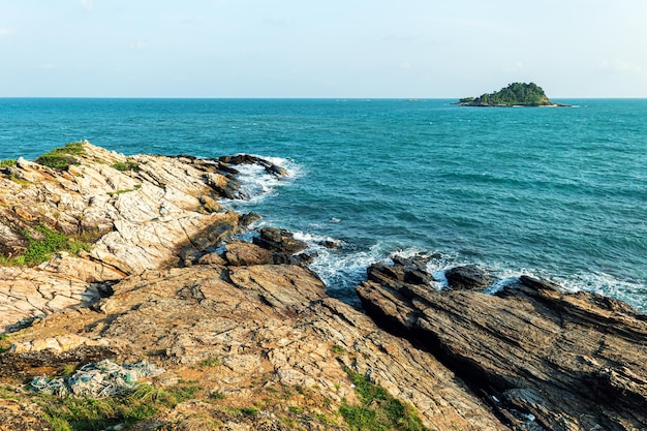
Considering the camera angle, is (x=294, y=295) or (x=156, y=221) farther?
(x=156, y=221)

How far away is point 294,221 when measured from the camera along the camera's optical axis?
140 feet

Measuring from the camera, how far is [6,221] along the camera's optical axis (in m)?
25.9

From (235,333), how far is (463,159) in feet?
223

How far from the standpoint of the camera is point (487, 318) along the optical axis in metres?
21.5

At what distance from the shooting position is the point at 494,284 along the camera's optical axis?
96.3 ft

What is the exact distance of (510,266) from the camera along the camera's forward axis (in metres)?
32.6

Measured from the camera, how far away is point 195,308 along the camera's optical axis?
2095cm

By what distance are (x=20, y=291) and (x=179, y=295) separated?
360 inches

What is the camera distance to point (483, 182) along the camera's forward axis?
192ft

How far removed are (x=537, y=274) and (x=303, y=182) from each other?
36.7 meters

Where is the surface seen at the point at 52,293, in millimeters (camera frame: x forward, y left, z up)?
(22375, 16759, -4788)

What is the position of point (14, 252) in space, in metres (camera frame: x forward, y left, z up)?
(24.33, 20.72, -2.50)

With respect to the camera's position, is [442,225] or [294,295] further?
[442,225]

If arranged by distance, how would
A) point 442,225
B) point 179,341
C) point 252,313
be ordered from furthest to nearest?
point 442,225 → point 252,313 → point 179,341

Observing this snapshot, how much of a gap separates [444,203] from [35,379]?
150ft

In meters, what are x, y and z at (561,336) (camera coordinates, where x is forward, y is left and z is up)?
(20.17, -13.27, -6.73)

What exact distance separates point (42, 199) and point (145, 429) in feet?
92.4

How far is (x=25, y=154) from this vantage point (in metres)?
68.1

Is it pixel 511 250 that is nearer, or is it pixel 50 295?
pixel 50 295

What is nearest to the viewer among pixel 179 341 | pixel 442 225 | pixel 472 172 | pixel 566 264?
pixel 179 341

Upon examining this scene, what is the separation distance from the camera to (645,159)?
70.0 metres

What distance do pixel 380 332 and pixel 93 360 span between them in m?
14.1
